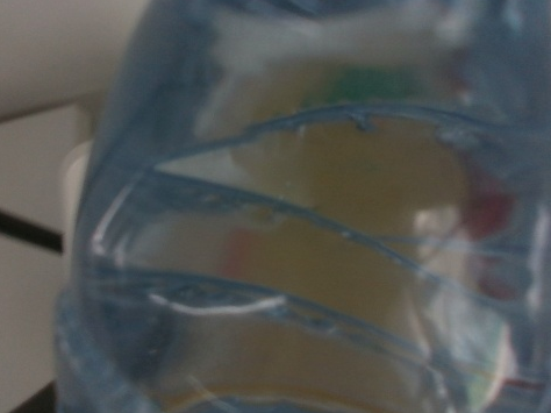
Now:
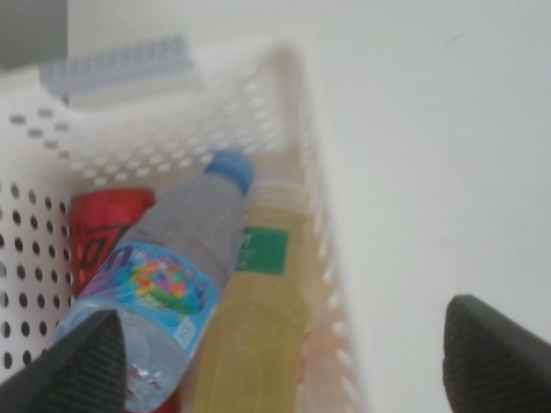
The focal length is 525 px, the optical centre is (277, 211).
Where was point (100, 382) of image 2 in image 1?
on the gripper
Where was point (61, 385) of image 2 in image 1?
on the gripper
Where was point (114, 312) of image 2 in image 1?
on the gripper
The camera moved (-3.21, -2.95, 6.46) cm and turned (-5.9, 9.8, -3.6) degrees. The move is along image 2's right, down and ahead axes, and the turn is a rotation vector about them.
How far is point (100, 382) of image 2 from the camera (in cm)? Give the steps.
Same point in image 1: it moves with the camera, so can't triangulate
Depth by eye: about 10.1 cm
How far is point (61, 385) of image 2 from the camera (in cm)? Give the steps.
Same point in image 1: it moves with the camera, so can't triangulate
Depth by eye: about 8.6 cm
